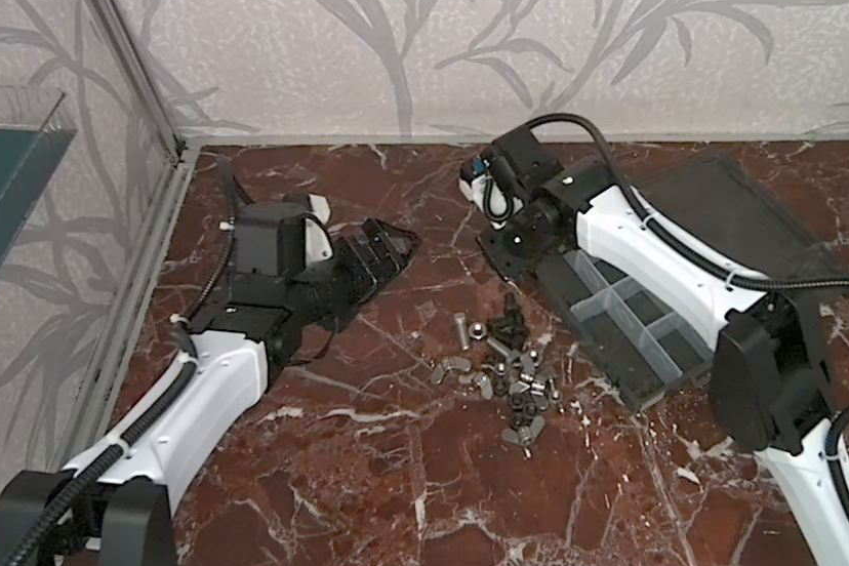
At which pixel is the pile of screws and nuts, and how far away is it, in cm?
(500, 365), 96.9 cm
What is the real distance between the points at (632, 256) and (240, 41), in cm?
74.5
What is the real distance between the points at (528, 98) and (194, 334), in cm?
73.2
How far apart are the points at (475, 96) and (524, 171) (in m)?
0.46
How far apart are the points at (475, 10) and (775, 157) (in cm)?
54.1
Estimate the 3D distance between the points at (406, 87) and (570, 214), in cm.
57.9
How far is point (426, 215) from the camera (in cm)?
114.8
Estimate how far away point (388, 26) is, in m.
1.12
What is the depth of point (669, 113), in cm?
125.3
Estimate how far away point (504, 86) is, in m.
1.20
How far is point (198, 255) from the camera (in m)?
1.10
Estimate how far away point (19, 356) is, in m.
0.90
